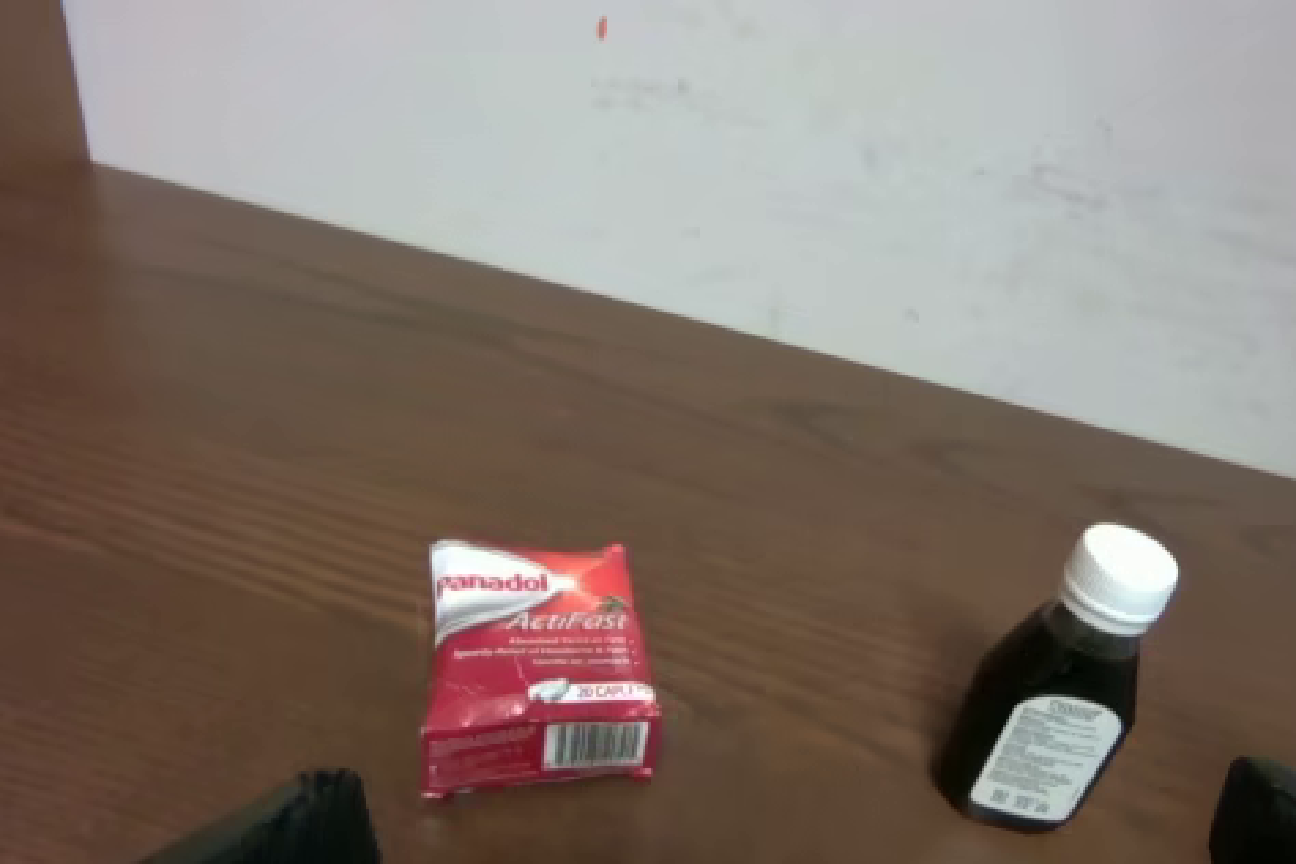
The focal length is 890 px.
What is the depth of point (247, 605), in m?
0.32
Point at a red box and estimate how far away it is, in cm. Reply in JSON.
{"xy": [542, 712], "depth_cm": 26.5}
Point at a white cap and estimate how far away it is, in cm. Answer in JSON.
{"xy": [1122, 572], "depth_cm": 25.5}
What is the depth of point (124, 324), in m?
0.46
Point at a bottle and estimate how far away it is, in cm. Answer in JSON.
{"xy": [1048, 712], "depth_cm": 27.7}
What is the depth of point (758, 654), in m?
0.35
